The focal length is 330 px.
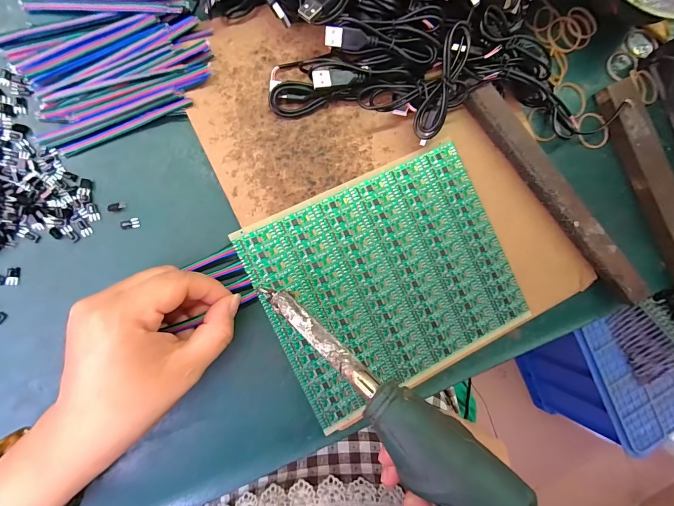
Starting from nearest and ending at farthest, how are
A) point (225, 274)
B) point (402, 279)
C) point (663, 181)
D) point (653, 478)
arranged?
point (225, 274)
point (402, 279)
point (663, 181)
point (653, 478)

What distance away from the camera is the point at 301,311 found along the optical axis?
0.20 m

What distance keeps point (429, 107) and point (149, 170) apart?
21.4cm

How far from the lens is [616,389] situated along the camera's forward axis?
812mm

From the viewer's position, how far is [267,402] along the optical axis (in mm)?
254

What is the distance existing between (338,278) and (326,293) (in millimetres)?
14

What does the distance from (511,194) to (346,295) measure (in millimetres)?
170

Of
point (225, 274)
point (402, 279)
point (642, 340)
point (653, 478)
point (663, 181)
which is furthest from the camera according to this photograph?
point (653, 478)

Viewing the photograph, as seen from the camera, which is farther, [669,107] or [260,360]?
[669,107]

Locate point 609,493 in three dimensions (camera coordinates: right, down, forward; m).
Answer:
(0.983, 0.866, 1.189)

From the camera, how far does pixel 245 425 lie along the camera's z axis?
0.25m

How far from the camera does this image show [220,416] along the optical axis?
247 millimetres

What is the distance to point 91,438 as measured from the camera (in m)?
0.17

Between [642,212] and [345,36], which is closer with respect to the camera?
[345,36]

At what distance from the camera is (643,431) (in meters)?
0.83

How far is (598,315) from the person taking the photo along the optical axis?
0.974ft

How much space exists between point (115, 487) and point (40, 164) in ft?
0.75

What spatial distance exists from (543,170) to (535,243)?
0.06 metres

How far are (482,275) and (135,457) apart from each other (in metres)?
0.29

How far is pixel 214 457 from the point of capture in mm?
244

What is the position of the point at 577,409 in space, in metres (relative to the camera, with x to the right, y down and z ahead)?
(0.691, 0.449, 0.945)

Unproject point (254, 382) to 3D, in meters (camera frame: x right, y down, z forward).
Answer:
(-0.063, 0.099, 0.252)

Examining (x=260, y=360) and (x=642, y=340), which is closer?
(x=260, y=360)
